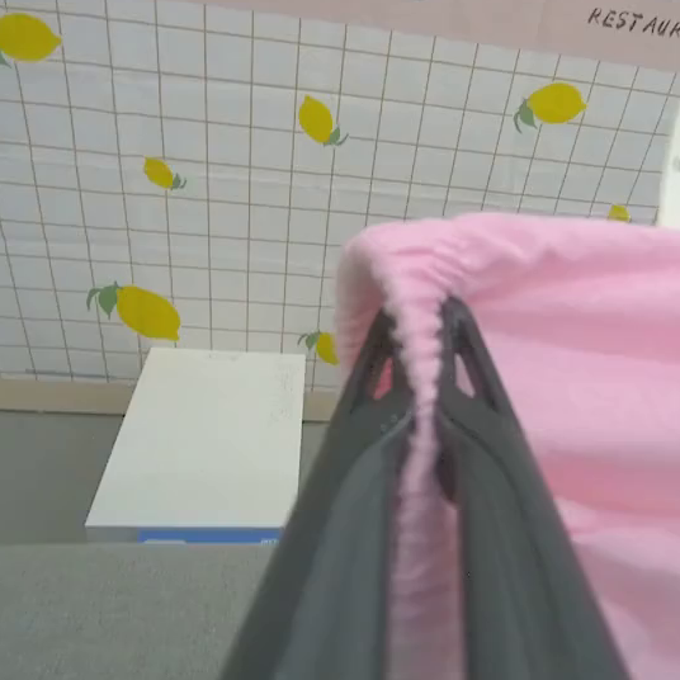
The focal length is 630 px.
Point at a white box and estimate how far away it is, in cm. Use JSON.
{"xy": [201, 476], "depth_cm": 72.7}
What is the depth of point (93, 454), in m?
0.889
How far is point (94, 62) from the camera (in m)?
0.666
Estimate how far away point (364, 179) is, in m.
0.774
